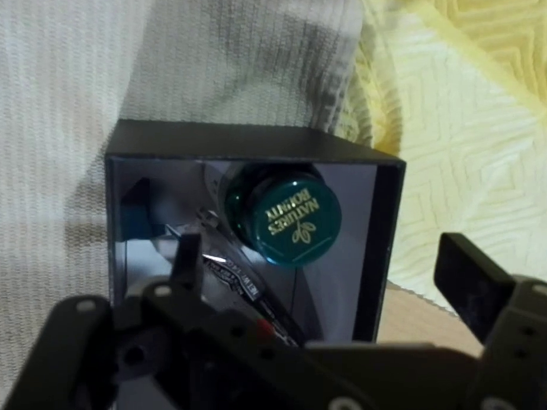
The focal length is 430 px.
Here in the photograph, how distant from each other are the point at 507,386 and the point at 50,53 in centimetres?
24.3

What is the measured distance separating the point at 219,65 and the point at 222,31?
0.019m

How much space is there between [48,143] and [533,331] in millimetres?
239

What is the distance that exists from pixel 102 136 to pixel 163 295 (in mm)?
165

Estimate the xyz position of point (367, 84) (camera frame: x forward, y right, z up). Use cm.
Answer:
(27.2, 5.7, 7.4)

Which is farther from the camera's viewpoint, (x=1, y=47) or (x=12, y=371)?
(x=12, y=371)

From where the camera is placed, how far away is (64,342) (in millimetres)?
91

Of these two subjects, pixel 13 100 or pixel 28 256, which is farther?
pixel 28 256

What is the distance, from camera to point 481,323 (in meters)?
0.137

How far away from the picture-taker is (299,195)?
6.86 inches

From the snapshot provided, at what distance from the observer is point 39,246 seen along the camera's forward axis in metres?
0.255

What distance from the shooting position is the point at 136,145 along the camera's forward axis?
0.171m

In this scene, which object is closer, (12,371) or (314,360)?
(314,360)

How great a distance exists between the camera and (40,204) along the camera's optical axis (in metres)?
0.247

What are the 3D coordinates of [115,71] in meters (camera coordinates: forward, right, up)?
(0.237, -0.089, 0.075)

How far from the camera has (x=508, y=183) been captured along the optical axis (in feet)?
1.141

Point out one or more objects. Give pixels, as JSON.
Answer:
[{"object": "open black box", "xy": [238, 142]}, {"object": "dark wrapper", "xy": [244, 284]}]

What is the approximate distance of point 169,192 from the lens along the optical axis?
251mm
